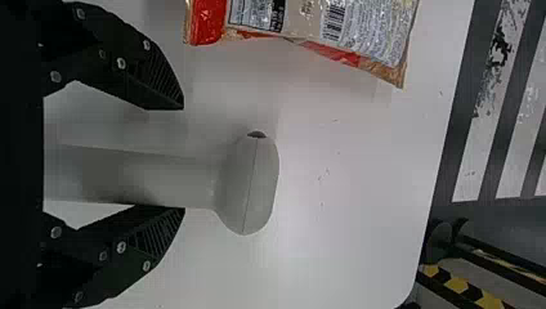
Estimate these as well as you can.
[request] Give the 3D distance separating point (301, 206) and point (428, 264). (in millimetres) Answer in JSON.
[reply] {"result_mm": 2122}
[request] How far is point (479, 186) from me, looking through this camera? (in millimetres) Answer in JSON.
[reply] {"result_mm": 2205}
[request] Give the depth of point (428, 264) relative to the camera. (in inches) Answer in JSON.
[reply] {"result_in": 77.7}
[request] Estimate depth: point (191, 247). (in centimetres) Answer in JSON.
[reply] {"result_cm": 23.3}
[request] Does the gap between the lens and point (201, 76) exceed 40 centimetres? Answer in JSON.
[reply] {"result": false}
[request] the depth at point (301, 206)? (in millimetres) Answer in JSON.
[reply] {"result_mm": 284}
